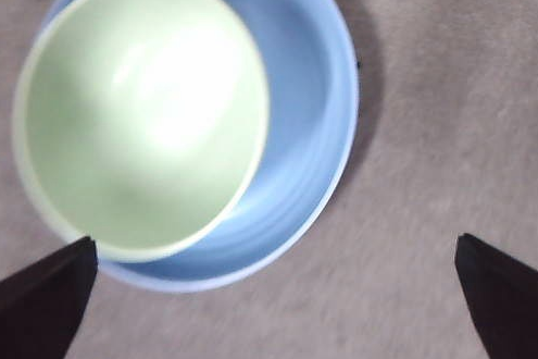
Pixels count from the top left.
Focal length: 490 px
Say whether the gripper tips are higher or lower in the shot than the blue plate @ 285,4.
In the shot, the gripper tips appear lower than the blue plate @ 285,4.
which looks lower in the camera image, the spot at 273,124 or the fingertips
In the camera image, the fingertips appear lower than the spot at 273,124.
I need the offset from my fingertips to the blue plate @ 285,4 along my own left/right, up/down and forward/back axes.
You'd move 0.005 m to the right, 0.038 m up and 0.196 m forward.
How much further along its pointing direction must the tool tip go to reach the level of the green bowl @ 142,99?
Roughly 0.169 m ahead of the tips.
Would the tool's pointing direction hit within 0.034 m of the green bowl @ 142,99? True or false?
false
